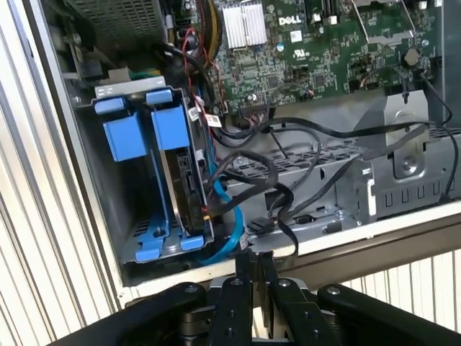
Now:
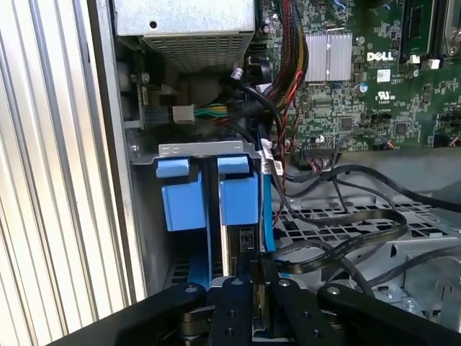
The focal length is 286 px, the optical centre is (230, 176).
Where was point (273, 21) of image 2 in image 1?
[193, 0]
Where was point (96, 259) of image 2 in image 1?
[68, 240]
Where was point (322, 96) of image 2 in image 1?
[247, 59]
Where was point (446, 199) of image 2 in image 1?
[361, 129]
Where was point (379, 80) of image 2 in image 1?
[293, 40]
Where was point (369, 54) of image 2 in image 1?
[280, 19]
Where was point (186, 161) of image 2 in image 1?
[120, 99]
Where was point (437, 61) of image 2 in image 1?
[335, 17]
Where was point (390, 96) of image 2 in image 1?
[305, 53]
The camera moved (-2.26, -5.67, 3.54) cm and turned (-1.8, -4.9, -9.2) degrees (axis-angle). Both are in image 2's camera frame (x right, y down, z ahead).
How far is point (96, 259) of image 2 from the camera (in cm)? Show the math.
Match in image 1: (68, 240)
Lens distortion: small
With the camera's turn undone = (68, 240) rotated by (1.8, 4.9, 9.2) degrees = (93, 205)
Disparity in y = 205 - 259 = -54 px
Pixels from centre = 205 - 176 = 29 px
Depth = (focal length * move down - pixels from centre * move ahead) / disparity = (286 * (-5.67) - 29 * 3.54) / (-54) = (-1621.62 - 102.66) / (-54) = -1724.28 / (-54) = 31.9 cm
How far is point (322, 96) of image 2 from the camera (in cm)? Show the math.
Match in image 1: (247, 59)
Lens distortion: small
With the camera's turn undone = (247, 59) rotated by (1.8, 4.9, 9.2) degrees = (292, 53)
Disparity in y = 53 - 96 = -43 px
Pixels from centre = 53 - 176 = -123 px
Depth = (focal length * move down - pixels from centre * move ahead) / disparity = (286 * (-5.67) - (-123) * 3.54) / (-43) = (-1621.62 - (-435.42)) / (-43) = -1186.2 / (-43) = 27.6 cm
